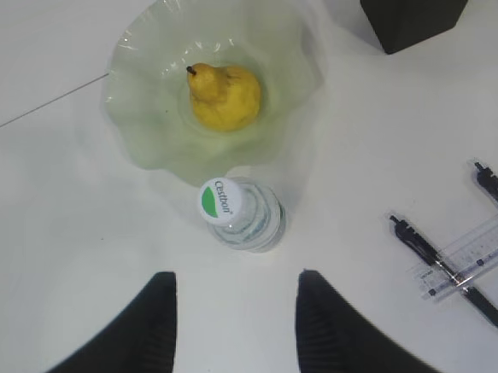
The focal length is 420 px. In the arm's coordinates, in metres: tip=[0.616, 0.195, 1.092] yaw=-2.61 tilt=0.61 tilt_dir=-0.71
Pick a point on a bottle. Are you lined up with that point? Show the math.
Bottle: at (243, 212)
Spot straight below the gripper: (299, 286)
Offset right in the picture ≈ -0.025 m
Offset up in the picture ≈ 0.048 m
Picture right, in the arm's axes = (cos(yaw), sin(yaw)) = (cos(-2.61), sin(-2.61)) = (-0.862, -0.507)
Picture up, in the arm's axes = (-sin(yaw), cos(yaw)) = (0.507, -0.862)
Move = offset right · picture right + offset up · picture up = -0.025 · (-0.862, -0.507) + 0.048 · (0.507, -0.862) = (0.046, -0.029) m
Target = tip + move = (0.616, 0.195) + (0.046, -0.029) = (0.662, 0.166) m
Length of the move = √(0.046² + (-0.029)²) = 0.054 m
Lined up (within 0.02 m)? 0.054 ≥ 0.02, so no
